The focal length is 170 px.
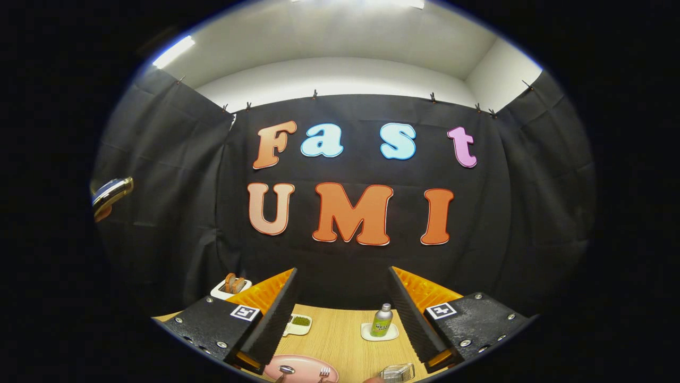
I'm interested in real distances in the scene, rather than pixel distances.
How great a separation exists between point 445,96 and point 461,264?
139.2 centimetres

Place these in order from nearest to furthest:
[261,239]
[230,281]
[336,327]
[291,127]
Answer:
[230,281], [336,327], [261,239], [291,127]

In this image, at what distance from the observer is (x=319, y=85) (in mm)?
1100

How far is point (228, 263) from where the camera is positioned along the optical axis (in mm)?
875

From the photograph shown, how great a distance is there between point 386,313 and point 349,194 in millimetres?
618

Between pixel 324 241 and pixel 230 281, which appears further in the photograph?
pixel 324 241

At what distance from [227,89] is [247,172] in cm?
152.9

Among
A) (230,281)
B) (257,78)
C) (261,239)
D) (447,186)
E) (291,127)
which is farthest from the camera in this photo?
(257,78)

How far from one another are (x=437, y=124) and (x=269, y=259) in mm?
1343

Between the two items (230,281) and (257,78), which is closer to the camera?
(230,281)

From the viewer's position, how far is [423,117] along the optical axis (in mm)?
875

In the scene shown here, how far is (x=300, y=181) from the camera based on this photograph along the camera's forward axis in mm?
887

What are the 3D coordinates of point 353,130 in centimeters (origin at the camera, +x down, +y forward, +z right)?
(-43.8, 90.9, 5.0)

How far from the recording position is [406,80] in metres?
1.05

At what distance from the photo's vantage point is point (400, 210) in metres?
0.80

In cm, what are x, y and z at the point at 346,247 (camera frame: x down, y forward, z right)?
(26.8, 81.1, 1.0)

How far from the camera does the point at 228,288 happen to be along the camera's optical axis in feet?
1.48

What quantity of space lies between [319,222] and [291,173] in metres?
0.34

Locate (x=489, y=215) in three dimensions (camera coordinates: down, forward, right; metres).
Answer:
(0.109, 0.720, 0.811)

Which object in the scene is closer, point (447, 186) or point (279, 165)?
point (447, 186)

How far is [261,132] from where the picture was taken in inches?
38.95

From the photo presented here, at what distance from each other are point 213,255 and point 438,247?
4.318ft

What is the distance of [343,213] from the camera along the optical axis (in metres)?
0.83
